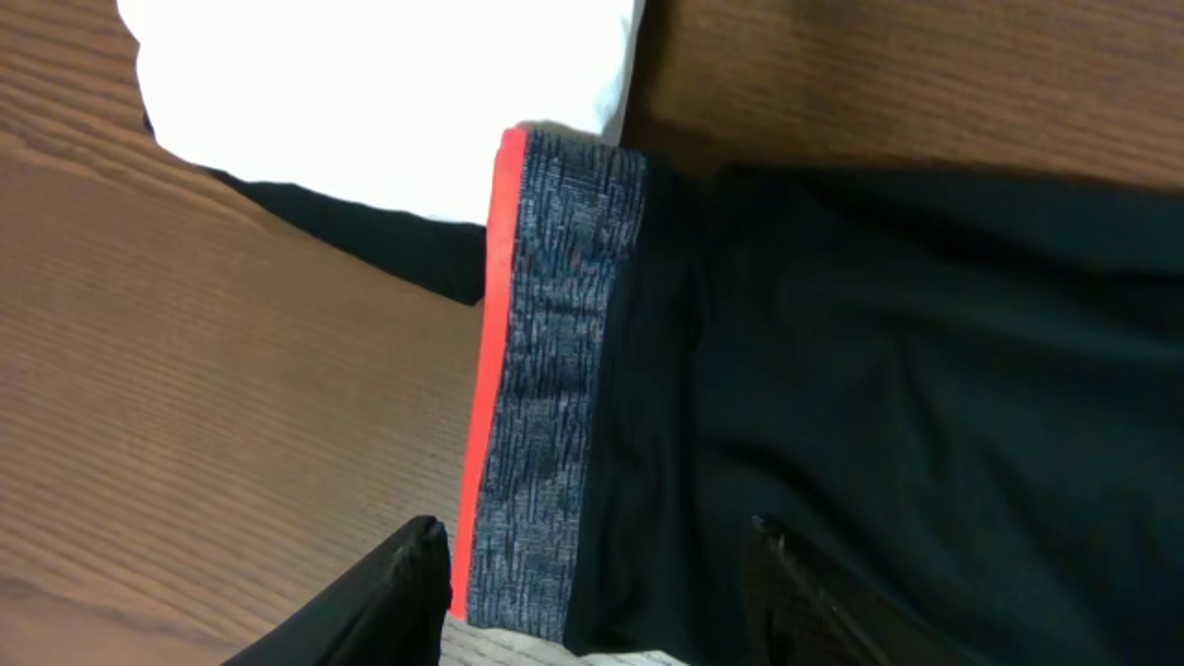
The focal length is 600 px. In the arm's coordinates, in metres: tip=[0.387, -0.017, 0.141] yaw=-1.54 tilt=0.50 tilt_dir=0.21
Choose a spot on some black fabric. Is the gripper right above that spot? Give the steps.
Black fabric: pixel (894, 357)
Where the gripper would land: (628, 435)
Error right in the picture ≈ 0.103 m
Error up in the picture ≈ 0.030 m
Picture right, in the arm's axes = (cos(yaw), sin(yaw)) = (cos(-1.54), sin(-1.54)) = (0.031, -1.000)
Picture up, in the arm's axes = (-sin(yaw), cos(yaw)) = (1.000, 0.031)
Move = error right × picture right + error up × picture up = 0.103 × (0.031, -1.000) + 0.030 × (1.000, 0.031) = (0.033, -0.102) m
Goal = tip + move = (0.387, -0.017) + (0.033, -0.102) = (0.420, -0.119) m
Distance to move = √(0.033² + (-0.102)²) = 0.107 m
Lined up (within 0.02 m)? 0.107 ≥ 0.02, so no
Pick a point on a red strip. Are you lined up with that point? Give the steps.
Red strip: pixel (511, 156)
Where the gripper would land: (628, 435)
Error right in the picture ≈ -0.033 m
Error up in the picture ≈ 0.089 m
Picture right, in the arm's axes = (cos(yaw), sin(yaw)) = (cos(-1.54), sin(-1.54)) = (0.031, -1.000)
Picture up, in the arm's axes = (-sin(yaw), cos(yaw)) = (1.000, 0.031)
Move = error right × picture right + error up × picture up = -0.033 × (0.031, -1.000) + 0.089 × (1.000, 0.031) = (0.088, 0.036) m
Goal = tip + move = (0.387, -0.017) + (0.088, 0.036) = (0.475, 0.019) m
Distance to move = √(0.088² + 0.036²) = 0.095 m
Lined up (within 0.02 m)? 0.095 ≥ 0.02, so no
